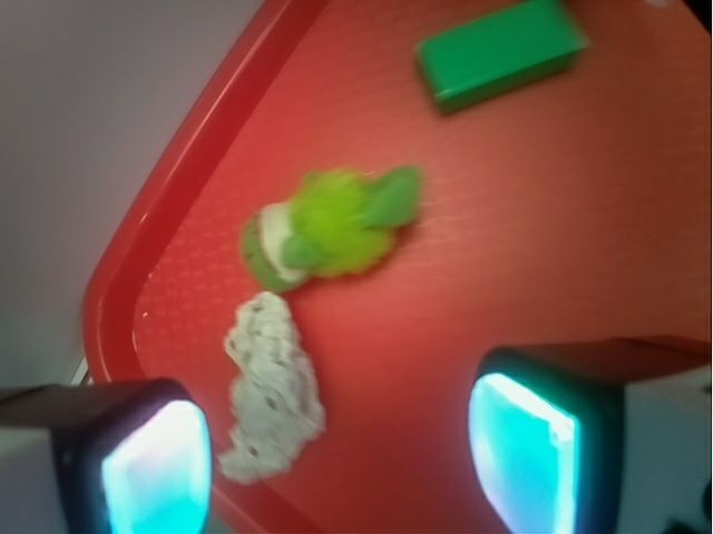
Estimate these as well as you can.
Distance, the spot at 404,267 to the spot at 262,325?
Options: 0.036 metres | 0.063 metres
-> 0.063 metres
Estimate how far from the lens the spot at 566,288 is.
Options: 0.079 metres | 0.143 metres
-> 0.143 metres
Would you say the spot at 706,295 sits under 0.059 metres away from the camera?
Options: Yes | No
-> No
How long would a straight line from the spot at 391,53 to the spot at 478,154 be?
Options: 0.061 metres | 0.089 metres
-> 0.061 metres
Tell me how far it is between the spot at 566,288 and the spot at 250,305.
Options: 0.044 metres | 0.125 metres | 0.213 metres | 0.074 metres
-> 0.125 metres
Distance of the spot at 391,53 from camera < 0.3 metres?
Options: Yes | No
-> Yes
